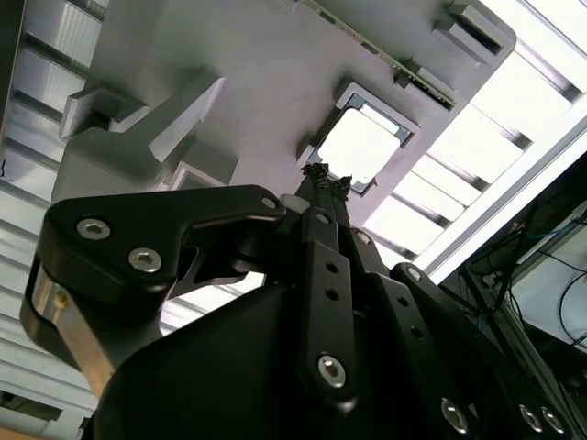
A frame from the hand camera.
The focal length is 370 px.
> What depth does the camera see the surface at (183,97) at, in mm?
176 millimeters.
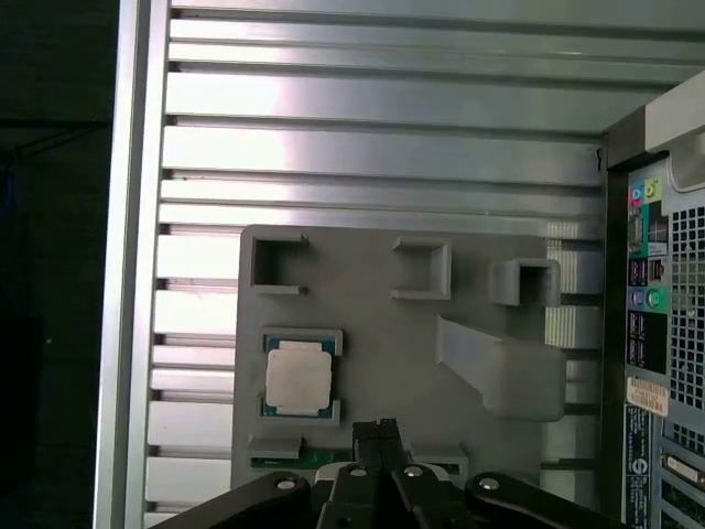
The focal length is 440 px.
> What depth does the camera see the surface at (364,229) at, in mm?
311 millimeters.
